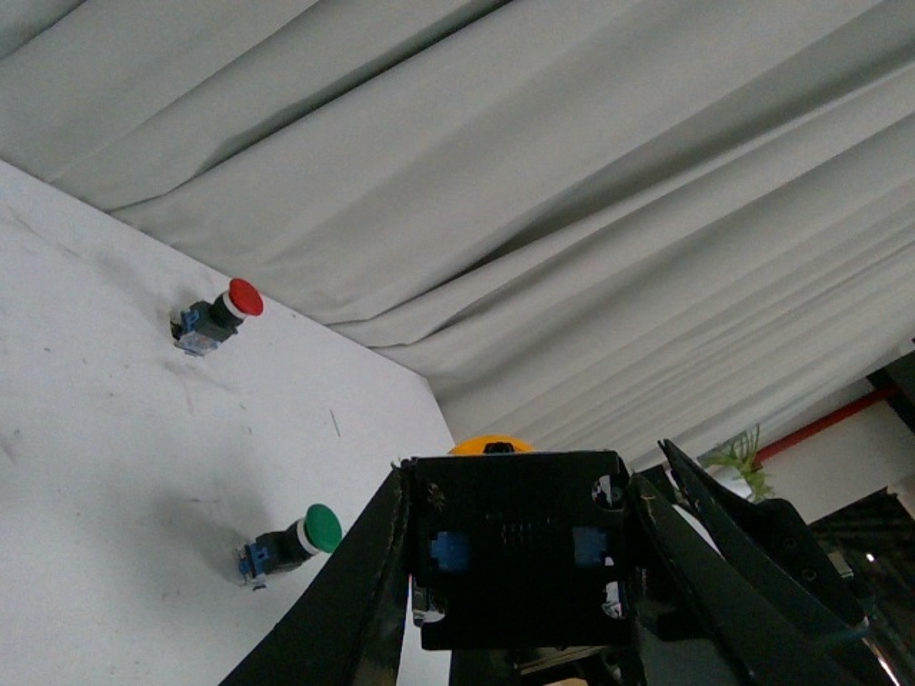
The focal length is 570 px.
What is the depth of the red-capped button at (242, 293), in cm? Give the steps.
Real span ≈ 3.8 cm
Opposite edges: (230, 281), (261, 312)
Span in pixels = √((261 − 230)² + (312 − 281)²) = 44 px
Depth = focal length × real span / span in pixels = 570 × 3.8 / 44 = 49.2 cm
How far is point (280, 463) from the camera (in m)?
0.542
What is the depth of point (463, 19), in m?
0.449
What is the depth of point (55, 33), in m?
0.357
